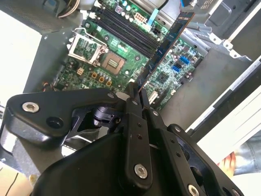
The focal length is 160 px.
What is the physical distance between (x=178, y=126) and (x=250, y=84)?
149 mm

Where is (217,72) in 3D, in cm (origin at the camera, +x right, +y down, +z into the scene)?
(15.7, -4.5, 28.6)

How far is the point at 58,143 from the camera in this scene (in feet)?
0.226

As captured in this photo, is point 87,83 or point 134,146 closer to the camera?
point 134,146

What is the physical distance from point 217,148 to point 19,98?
54.7cm

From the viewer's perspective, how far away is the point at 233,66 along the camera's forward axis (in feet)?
0.851

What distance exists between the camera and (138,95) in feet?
0.473

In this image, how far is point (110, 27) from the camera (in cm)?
31.3

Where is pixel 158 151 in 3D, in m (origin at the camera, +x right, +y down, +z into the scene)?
(0.015, 0.029, 0.087)

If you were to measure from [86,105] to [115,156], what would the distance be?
34 mm

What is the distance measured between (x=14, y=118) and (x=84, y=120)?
44mm

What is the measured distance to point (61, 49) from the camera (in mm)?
295

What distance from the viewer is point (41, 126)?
65 mm

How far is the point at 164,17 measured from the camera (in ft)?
1.054

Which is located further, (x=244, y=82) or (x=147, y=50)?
(x=147, y=50)

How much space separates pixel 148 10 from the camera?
0.313 meters

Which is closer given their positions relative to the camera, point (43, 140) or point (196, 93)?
point (43, 140)

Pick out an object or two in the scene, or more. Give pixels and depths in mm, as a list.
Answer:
- ram (171, 36): 142 mm
